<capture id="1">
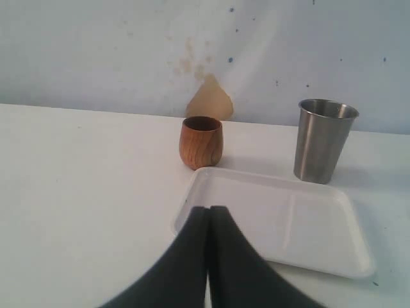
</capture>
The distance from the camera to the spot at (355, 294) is 12.6 in.
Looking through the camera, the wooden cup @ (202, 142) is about 19.2 in away.
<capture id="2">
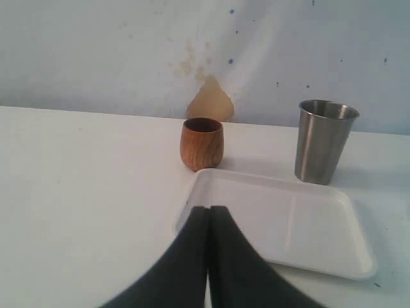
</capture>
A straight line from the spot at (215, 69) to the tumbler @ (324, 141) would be 13.6 in long.
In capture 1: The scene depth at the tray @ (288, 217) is 16.6 in.
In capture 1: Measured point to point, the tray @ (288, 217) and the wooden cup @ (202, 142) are 6.6 in apart.
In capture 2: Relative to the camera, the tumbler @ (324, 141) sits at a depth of 17.8 in.
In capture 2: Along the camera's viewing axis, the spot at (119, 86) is 30.4 in out.
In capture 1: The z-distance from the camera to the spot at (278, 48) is 26.8 in.
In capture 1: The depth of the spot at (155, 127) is 27.2 in.
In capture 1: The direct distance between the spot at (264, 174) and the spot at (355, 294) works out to 8.3 in.
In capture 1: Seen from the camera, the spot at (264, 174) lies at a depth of 19.6 in.
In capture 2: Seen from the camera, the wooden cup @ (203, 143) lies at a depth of 19.2 in.
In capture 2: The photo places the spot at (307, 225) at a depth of 16.2 in.
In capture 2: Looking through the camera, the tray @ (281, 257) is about 14.2 in away.
